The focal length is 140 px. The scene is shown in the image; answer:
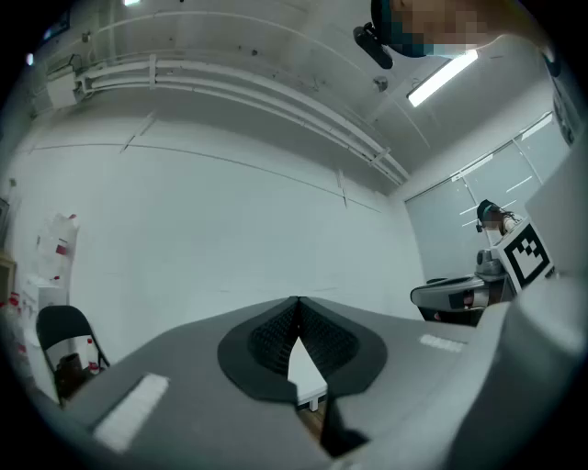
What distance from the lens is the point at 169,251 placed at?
69.2cm

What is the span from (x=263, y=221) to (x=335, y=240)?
740mm

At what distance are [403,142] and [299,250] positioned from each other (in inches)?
114.51

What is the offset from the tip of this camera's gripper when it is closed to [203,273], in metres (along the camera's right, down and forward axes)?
(-0.578, 0.196, 0.649)

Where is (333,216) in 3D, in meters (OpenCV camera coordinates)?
(0.420, -0.185, 1.452)

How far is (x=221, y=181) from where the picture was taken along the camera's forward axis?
99.4cm

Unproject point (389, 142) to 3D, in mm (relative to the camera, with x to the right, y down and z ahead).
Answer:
(1614, -1558, 1858)

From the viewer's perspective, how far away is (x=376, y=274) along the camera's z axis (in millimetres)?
1509

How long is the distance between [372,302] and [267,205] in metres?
1.51

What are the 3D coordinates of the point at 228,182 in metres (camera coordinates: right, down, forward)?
(-0.536, -0.413, 1.019)

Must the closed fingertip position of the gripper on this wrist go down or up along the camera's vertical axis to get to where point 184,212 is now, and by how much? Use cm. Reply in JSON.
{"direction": "up", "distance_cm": 19.7}

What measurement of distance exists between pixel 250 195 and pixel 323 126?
3.647 ft

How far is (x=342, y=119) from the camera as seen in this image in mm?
1188

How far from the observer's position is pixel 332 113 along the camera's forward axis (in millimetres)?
1128

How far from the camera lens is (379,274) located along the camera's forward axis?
5.079ft

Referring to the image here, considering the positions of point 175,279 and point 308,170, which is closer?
point 175,279

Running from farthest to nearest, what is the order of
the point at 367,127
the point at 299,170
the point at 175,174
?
the point at 367,127 > the point at 299,170 > the point at 175,174

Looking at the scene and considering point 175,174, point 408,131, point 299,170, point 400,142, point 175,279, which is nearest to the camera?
point 175,279

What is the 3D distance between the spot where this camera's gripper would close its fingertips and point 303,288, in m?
1.00

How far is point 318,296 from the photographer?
1072mm

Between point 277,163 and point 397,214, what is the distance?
2.23 meters

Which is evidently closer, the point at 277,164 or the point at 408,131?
the point at 277,164

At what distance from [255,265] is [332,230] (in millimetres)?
824

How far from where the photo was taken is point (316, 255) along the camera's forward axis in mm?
1192

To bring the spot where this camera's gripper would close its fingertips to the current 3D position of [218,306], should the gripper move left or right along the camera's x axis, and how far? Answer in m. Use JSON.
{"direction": "left", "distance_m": 0.481}

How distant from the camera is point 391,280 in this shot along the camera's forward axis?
1.65 meters
